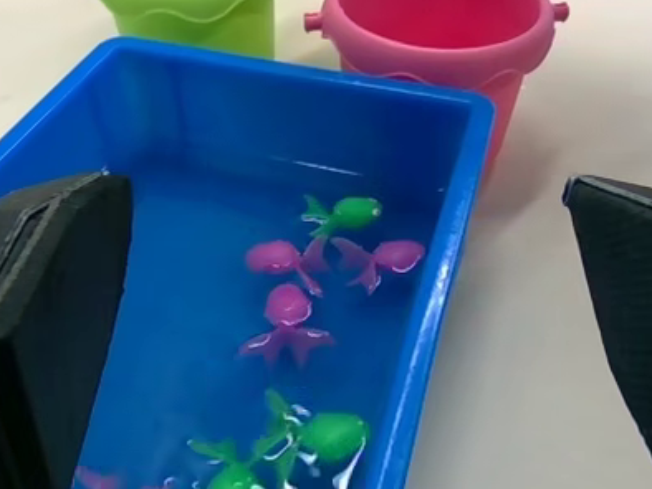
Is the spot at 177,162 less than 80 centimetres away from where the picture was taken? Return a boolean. True
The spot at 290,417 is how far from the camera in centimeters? Estimated at 25.4 centimetres.
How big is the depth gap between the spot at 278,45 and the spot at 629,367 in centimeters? The spot at 278,45 sits 39.6 centimetres further back.
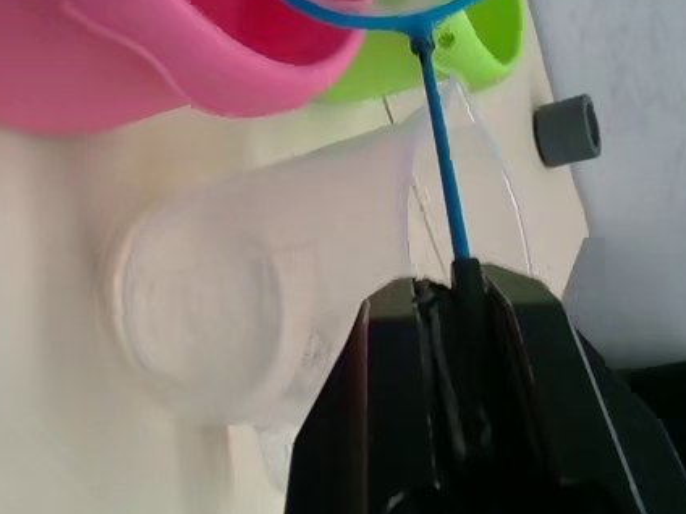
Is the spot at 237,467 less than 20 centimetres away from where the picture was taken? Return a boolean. False
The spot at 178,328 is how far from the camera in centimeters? Estimated at 21.2 centimetres.
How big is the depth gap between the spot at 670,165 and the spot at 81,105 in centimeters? The spot at 670,165 sits 52.1 centimetres further back.
